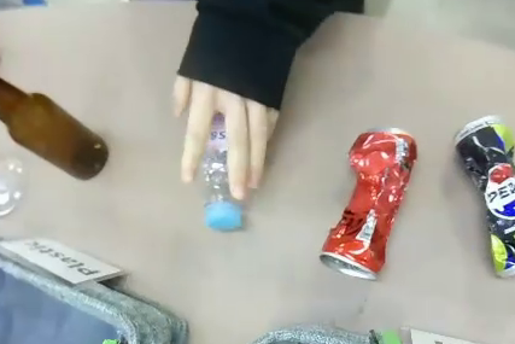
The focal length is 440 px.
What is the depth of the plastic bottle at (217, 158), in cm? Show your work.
Physical size ≈ 10.0 cm
Endpoints: (213, 119), (226, 230)
Size in the image = sqrt((226 - 213)^2 + (230 - 119)^2) = 112 px
Distance from the camera = focal length * physical size / size in the image = 440 * 10.0 / 112 = 39.3 cm
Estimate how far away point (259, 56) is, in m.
0.336
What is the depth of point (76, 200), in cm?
46.6
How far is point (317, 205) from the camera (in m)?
0.394
